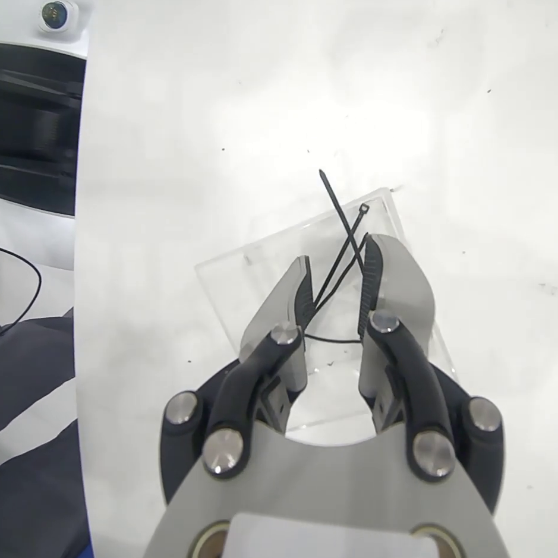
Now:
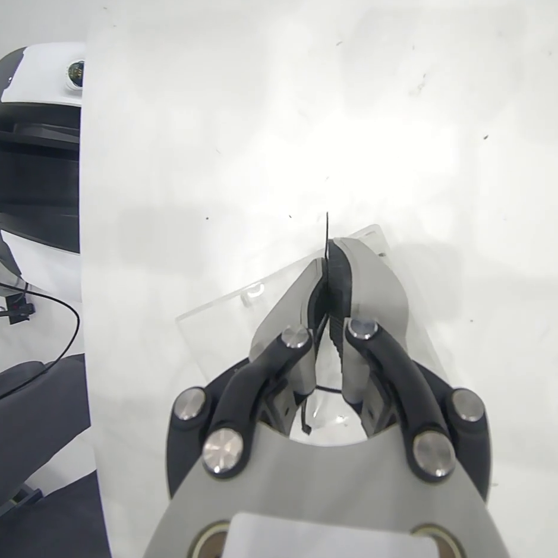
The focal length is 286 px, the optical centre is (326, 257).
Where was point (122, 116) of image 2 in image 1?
[140, 41]
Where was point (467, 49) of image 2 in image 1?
[479, 13]
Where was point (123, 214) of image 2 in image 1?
[133, 142]
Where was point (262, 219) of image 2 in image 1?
[281, 152]
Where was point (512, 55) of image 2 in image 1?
[514, 23]
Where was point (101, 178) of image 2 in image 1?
[110, 104]
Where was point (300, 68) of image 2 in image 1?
[330, 11]
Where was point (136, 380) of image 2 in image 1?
[134, 314]
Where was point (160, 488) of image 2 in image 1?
[150, 426]
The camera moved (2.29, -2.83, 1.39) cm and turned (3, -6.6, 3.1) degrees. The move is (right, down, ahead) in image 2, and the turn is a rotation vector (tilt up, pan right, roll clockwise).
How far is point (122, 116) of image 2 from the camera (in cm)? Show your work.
Match in image 1: (140, 41)
Lens distortion: too large to triangulate
Estimated depth ≈ 15.5 cm
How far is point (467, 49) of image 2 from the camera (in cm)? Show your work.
Match in image 1: (479, 13)
Lens distortion: too large to triangulate
Estimated depth ≈ 11.0 cm
